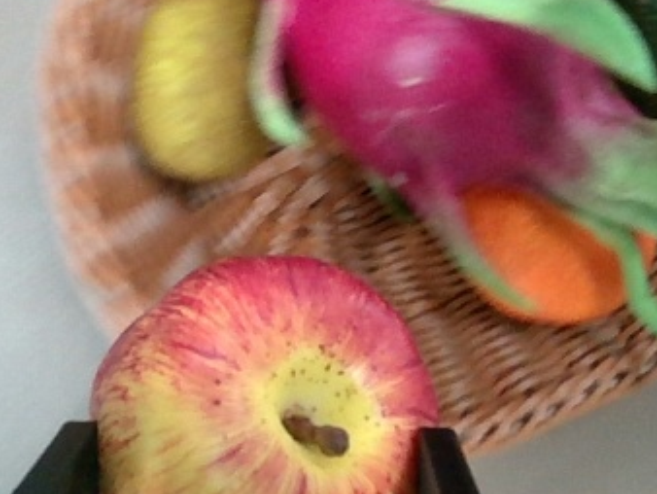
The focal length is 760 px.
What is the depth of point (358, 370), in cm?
14.9
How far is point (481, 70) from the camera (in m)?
0.206
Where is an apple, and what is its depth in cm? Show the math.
Location: (263, 401)
Edge pixels: (99, 451), (434, 424)
Span in the image = sqrt((434 - 99)**2 + (451 - 424)**2) = 336 px
True span ~ 6.7 cm
Distance = focal length * true span / span in the image = 760 * 6.7 / 336 = 15.2 cm
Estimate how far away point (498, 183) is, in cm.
23.4
